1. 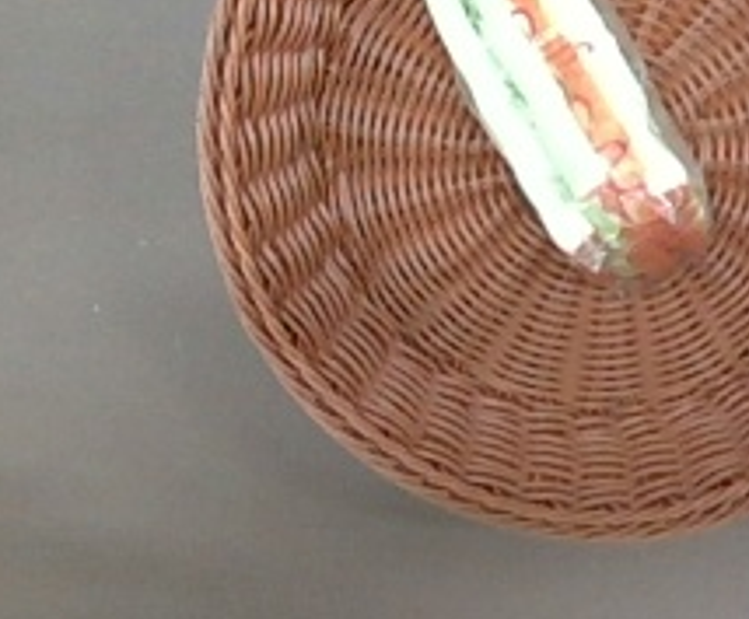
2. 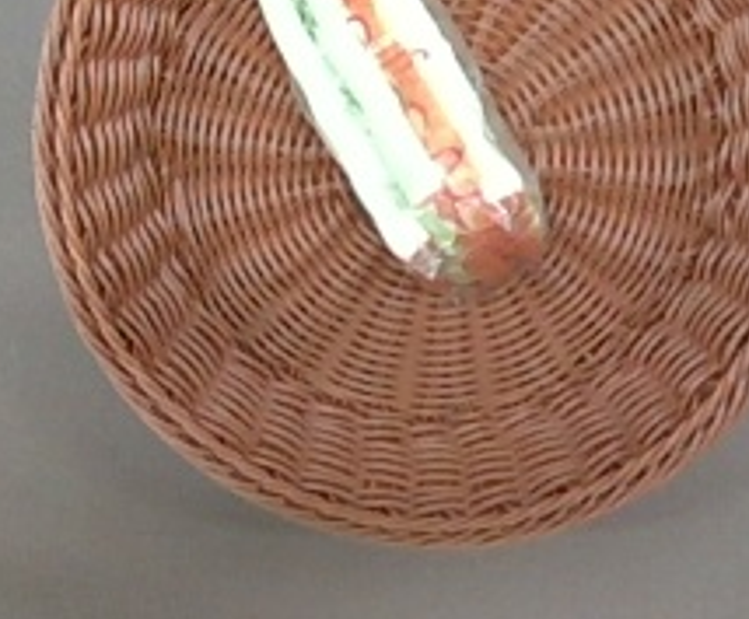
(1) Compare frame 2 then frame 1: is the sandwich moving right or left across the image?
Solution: right
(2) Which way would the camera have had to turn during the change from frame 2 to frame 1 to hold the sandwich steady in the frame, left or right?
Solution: right
